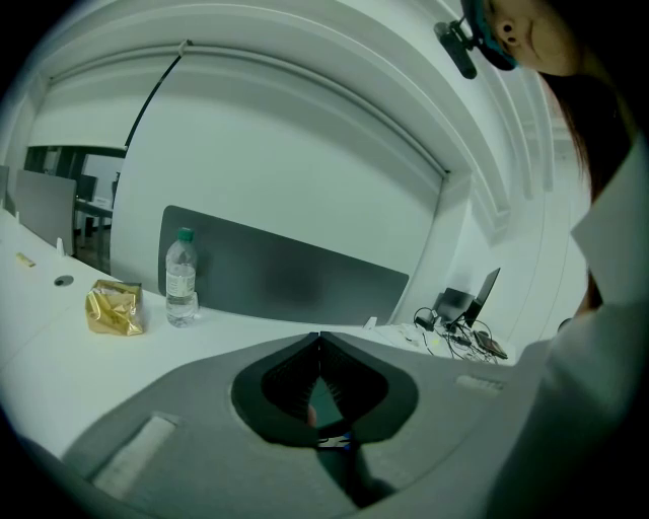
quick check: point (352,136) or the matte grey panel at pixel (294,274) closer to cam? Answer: The matte grey panel at pixel (294,274).
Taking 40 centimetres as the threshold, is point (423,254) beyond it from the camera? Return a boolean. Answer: True
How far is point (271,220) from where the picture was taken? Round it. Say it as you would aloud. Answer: Sixty centimetres.
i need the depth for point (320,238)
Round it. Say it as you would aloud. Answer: Sixty-nine centimetres.
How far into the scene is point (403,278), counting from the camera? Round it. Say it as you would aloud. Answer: Fifty-six centimetres.
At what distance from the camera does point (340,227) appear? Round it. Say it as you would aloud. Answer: Seventy-one centimetres.
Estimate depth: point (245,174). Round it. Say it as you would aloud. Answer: Fifty-two centimetres.
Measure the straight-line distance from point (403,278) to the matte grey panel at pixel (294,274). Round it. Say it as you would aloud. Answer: Forty-two centimetres.
